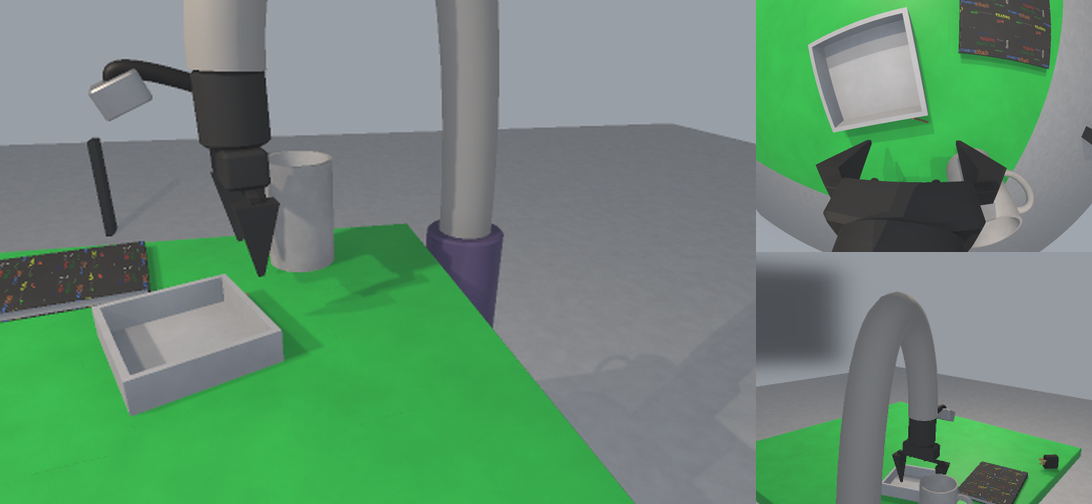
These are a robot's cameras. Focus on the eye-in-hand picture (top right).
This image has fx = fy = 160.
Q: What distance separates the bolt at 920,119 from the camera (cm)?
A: 18.8 cm
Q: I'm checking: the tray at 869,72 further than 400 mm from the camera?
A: no
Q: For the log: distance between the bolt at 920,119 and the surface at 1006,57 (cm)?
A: 12.8 cm
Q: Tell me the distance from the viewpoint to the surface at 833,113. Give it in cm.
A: 16.6 cm
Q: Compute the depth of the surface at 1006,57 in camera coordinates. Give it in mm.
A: 149 mm
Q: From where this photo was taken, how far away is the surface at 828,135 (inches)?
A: 8.0 in
